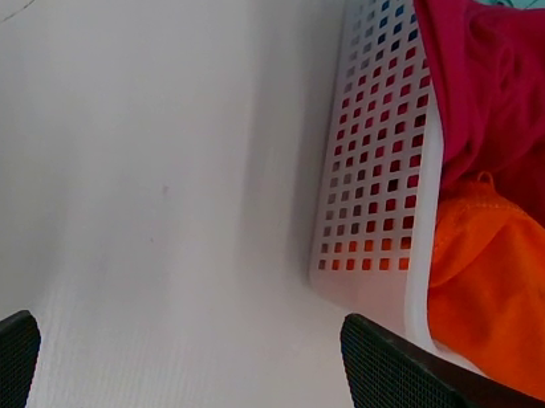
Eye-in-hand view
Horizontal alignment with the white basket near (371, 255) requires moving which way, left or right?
right
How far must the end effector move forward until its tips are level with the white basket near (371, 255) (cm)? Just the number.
9.7
